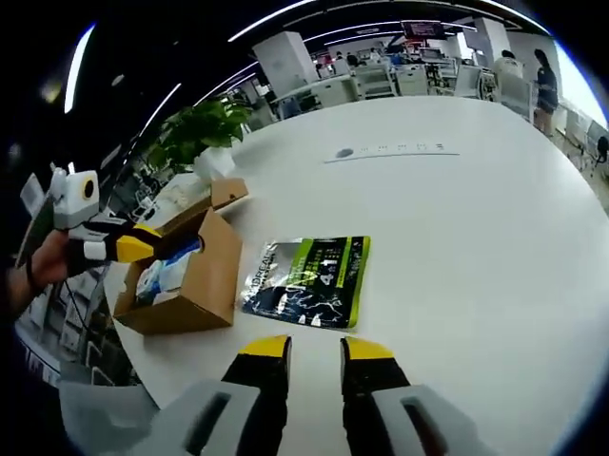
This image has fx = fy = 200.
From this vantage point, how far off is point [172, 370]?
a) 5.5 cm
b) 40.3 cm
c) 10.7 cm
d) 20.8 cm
d
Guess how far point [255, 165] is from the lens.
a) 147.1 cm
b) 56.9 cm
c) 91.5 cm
b
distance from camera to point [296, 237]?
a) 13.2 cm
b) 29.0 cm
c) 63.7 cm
b
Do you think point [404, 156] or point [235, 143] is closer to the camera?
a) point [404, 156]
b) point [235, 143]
a
